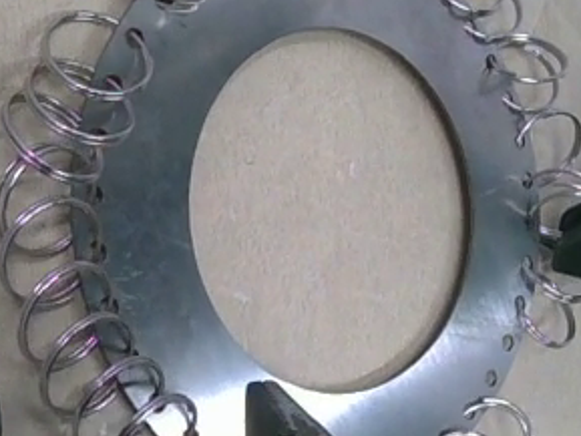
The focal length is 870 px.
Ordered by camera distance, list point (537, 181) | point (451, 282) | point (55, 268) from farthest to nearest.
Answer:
point (537, 181) → point (451, 282) → point (55, 268)

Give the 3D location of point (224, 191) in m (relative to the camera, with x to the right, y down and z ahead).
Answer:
(-0.015, -0.006, 0.193)

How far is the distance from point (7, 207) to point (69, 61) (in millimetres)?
33

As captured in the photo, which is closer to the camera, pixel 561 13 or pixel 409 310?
pixel 409 310

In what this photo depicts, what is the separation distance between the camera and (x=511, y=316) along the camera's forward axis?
24.9cm

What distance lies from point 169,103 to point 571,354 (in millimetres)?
149

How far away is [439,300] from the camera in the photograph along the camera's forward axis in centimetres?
23.3

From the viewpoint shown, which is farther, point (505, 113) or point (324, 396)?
point (505, 113)

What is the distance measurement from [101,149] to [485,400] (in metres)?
0.13

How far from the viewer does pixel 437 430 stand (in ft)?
0.75

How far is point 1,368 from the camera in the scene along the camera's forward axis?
0.520 feet

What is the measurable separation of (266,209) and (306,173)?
15 mm

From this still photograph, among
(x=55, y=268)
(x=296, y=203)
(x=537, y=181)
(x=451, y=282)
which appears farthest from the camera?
(x=537, y=181)

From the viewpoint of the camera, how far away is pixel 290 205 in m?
0.20

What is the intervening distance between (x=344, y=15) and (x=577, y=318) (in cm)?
11.8

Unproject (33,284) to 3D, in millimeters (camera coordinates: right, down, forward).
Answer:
(-50, 13, 164)

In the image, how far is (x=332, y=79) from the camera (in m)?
0.21

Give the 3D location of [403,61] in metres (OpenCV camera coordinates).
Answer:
(0.028, -0.040, 0.230)

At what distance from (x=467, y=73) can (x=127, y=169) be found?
108 millimetres

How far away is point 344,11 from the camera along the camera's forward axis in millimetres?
219

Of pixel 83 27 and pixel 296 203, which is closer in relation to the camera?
pixel 83 27

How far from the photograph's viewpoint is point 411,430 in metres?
0.22

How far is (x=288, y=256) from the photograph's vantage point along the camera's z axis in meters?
0.20
